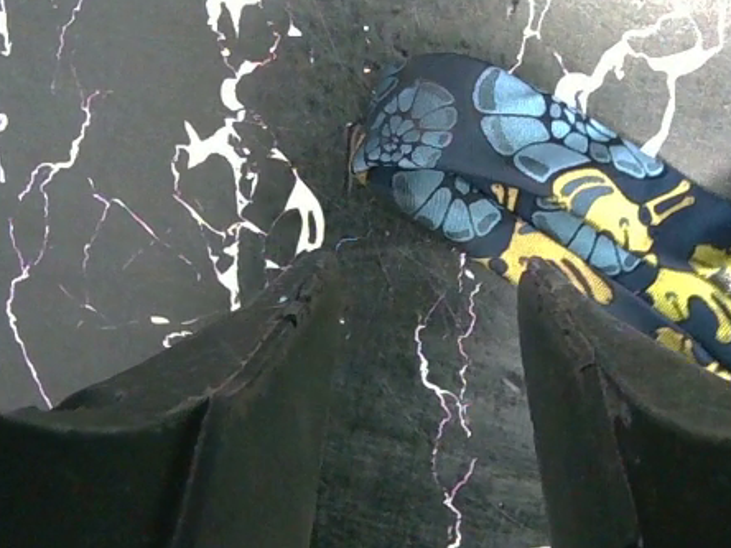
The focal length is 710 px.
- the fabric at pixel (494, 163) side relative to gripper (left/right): right
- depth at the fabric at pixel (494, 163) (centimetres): 19.4
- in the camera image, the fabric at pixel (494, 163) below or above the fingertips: above
